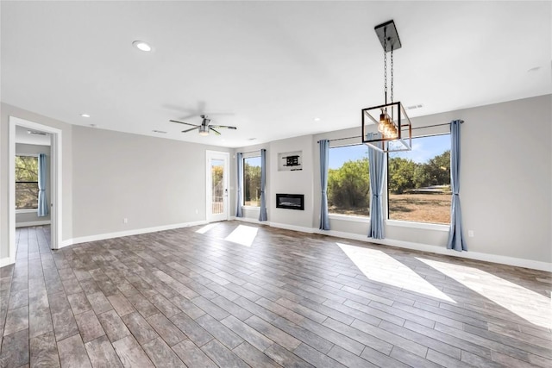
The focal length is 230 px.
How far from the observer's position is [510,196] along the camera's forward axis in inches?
156

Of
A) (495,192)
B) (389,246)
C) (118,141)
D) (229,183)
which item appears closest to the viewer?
(495,192)

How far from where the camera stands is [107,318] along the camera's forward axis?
95.0 inches

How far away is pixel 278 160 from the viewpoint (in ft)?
24.4

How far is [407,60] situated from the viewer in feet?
8.61

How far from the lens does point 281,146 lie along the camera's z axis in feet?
23.9

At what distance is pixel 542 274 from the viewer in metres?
3.55

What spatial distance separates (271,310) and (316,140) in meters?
4.94

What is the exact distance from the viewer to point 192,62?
2641mm

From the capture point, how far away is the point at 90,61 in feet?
8.52

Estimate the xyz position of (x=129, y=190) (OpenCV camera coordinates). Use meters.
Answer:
(-3.97, 0.16, 6.18)

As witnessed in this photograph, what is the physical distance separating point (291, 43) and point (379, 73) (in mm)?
1323

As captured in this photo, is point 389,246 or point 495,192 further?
point 389,246

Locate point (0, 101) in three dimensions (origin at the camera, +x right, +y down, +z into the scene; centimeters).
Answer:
(-459, -138, 379)

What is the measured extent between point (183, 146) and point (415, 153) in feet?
21.3

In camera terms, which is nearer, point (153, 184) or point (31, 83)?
point (31, 83)

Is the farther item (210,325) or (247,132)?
(247,132)

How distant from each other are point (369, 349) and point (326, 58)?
2.90 m

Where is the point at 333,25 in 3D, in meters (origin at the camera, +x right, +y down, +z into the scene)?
(0.51, -1.41, 2.03)

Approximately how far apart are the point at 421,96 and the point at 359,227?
3.25m

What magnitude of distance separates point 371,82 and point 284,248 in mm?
3532

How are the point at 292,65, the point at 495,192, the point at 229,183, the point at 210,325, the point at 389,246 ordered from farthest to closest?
the point at 229,183 → the point at 389,246 → the point at 495,192 → the point at 292,65 → the point at 210,325

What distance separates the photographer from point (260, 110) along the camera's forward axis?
172 inches
